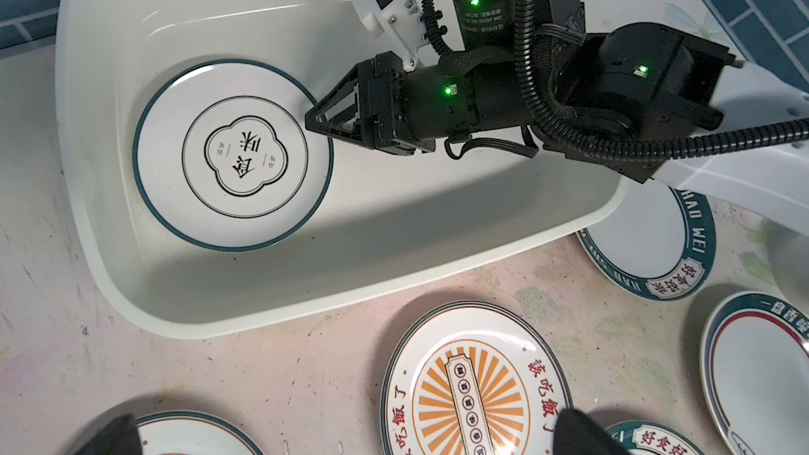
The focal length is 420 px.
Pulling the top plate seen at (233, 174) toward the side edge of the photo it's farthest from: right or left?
right
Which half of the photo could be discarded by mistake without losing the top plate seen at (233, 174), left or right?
right
